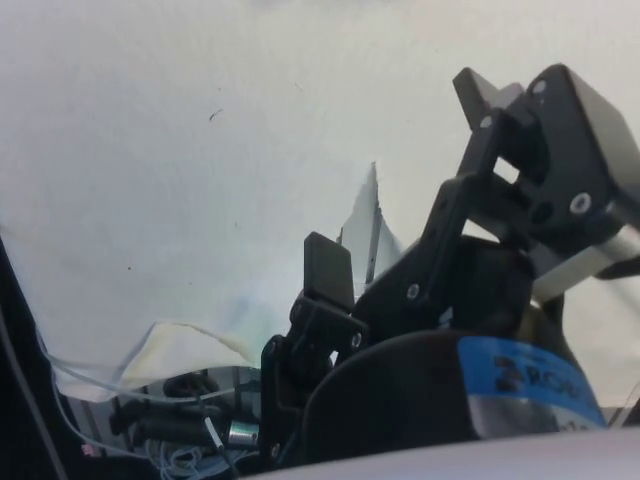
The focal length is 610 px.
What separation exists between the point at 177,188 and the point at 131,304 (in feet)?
0.581

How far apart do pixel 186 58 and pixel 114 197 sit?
0.167 m

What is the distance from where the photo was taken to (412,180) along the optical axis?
23.79 inches

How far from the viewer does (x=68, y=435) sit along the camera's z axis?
0.890m

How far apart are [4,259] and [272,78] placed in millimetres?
356

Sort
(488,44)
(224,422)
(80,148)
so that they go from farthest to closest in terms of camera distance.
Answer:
(224,422) > (80,148) > (488,44)

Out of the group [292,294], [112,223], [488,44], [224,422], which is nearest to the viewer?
[488,44]

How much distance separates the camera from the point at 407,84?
0.535 meters

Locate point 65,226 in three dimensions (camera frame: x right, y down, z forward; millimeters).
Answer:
(-258, -25, 618)

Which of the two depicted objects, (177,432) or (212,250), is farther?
(177,432)

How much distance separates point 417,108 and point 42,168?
35.1cm

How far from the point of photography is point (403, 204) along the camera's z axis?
62.1 centimetres

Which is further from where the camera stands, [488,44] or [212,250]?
[212,250]

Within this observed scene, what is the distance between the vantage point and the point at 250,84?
52.7 cm

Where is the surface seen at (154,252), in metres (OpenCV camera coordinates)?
(-0.178, 0.001, 0.648)

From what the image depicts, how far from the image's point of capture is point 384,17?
0.495 metres

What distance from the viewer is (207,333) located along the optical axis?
28.68 inches

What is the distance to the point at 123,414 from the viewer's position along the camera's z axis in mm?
832

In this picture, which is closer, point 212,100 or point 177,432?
point 212,100

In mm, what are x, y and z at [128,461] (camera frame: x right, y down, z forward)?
(-288, 314, 914)

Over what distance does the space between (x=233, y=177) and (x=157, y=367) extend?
0.964 feet

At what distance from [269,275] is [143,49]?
0.273 metres

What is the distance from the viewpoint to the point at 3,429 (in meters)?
0.963
